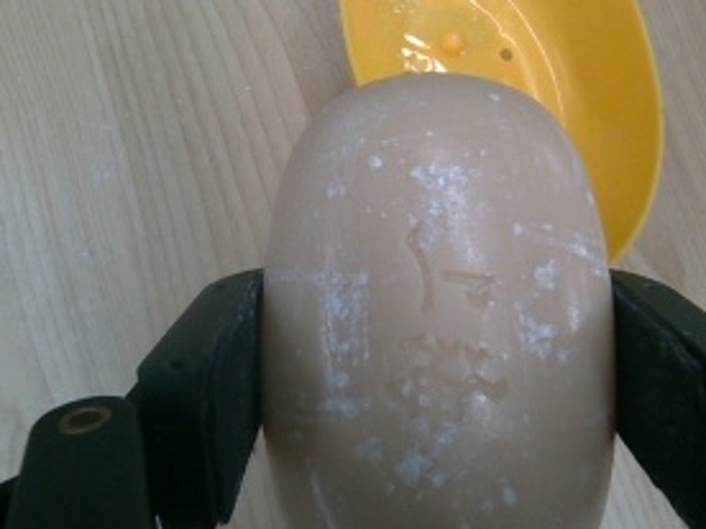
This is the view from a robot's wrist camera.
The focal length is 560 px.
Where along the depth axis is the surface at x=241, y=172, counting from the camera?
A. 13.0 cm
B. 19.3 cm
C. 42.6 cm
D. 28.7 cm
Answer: B. 19.3 cm
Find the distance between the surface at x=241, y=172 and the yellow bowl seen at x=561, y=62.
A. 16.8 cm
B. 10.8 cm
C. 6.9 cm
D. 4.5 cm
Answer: B. 10.8 cm
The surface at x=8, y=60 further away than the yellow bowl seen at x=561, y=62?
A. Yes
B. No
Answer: A. Yes
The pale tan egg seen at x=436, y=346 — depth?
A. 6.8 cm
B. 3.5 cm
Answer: A. 6.8 cm
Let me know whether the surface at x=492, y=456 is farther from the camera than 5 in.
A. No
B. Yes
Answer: A. No
